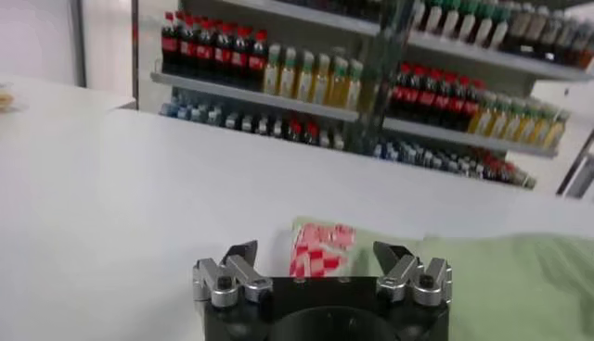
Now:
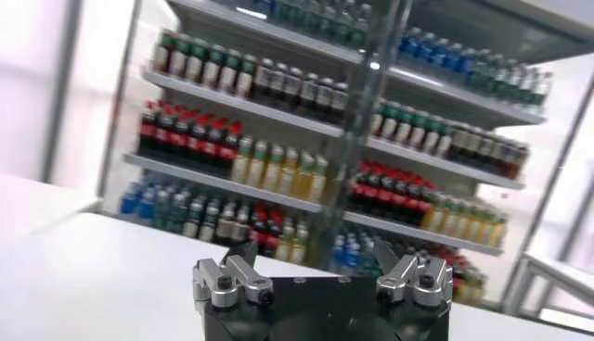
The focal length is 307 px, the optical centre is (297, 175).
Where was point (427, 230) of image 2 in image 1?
[473, 134]
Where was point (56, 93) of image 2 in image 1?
[73, 18]
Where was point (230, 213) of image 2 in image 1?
[264, 127]
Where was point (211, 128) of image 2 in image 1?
[236, 37]
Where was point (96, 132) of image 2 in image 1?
[120, 59]
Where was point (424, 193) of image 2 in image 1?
[471, 94]
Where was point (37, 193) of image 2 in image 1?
[74, 95]
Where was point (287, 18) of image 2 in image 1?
out of view
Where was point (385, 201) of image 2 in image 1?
[427, 105]
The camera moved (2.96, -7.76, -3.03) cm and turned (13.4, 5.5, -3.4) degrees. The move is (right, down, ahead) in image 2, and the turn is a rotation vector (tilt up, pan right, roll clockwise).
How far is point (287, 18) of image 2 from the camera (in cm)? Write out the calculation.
Same point in image 1: out of view, so can't triangulate
Depth ≈ 137.7 cm
